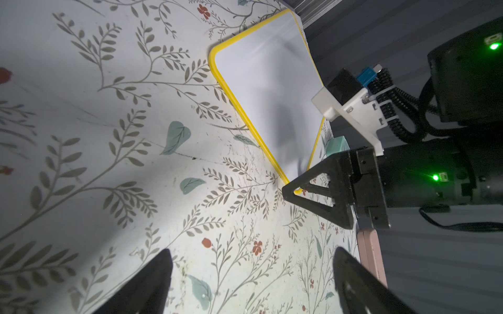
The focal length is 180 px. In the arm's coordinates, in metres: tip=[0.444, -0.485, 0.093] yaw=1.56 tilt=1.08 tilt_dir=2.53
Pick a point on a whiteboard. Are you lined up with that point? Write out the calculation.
Whiteboard: pixel (262, 68)
Spot straight below the gripper: (190, 246)
Offset right in the image ≈ 0.081 m
Offset up in the image ≈ 0.215 m
Image right, in the arm's axes = (cos(yaw), sin(yaw)) = (cos(1.56), sin(1.56)) = (0.011, 1.000)
Image up, in the arm's axes = (-sin(yaw), cos(yaw)) = (-1.000, 0.011)
Move = offset right × image right + offset up × image up = 0.081 × (0.011, 1.000) + 0.215 × (-1.000, 0.011) = (-0.214, 0.083) m
Target = tip + move = (0.444, -0.485) + (-0.214, 0.083) = (0.230, -0.402) m
Distance to move = √((-0.214)² + 0.083²) = 0.230 m
Lined up (within 0.02 m)? 0.230 ≥ 0.02, so no
